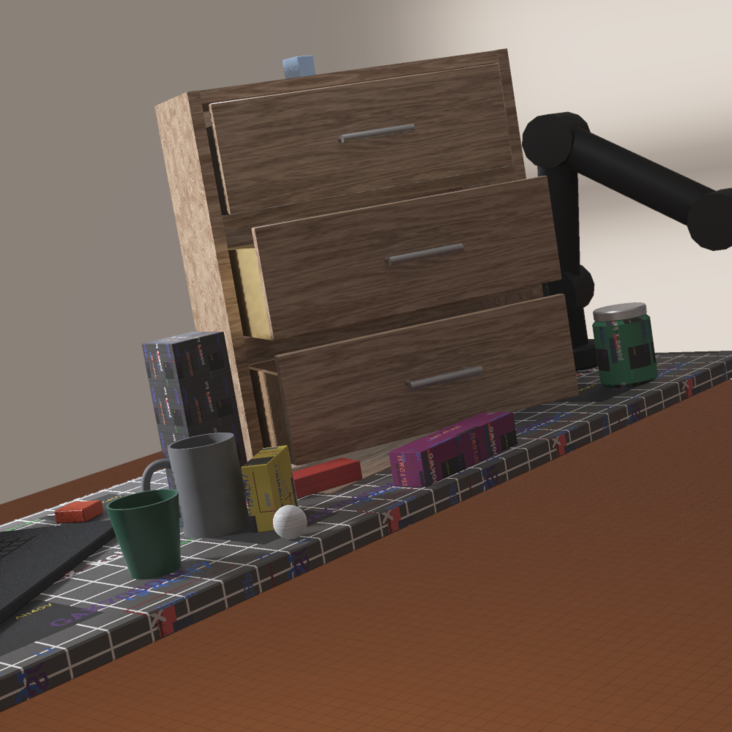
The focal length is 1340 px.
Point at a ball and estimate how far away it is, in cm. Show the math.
Position in the image: (290, 522)
Edges: (290, 505), (290, 539)
Span in pixels = 539 - 505 = 34 px
Real span ≈ 3.4 cm
Depth = focal length × real span / span in pixels = 1340 × 3.4 / 34 = 134.0 cm
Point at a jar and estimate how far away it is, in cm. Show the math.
Position in the image: (624, 345)
Edges: (618, 303), (629, 386)
Span in pixels = √((629 - 618)² + (386 - 303)²) = 84 px
Real span ≈ 11.8 cm
Depth = focal length × real span / span in pixels = 1340 × 11.8 / 84 = 188.2 cm
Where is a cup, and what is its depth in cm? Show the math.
Position in the image: (148, 531)
Edges: (119, 542), (179, 527)
Span in pixels = √((179 - 119)² + (542 - 527)²) = 62 px
Real span ≈ 6.1 cm
Depth = focal length × real span / span in pixels = 1340 × 6.1 / 62 = 131.8 cm
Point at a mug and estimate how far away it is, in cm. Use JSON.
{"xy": [206, 484], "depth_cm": 144.5}
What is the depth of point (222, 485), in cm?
145.0
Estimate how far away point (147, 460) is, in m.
6.881
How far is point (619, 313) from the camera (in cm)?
188.4
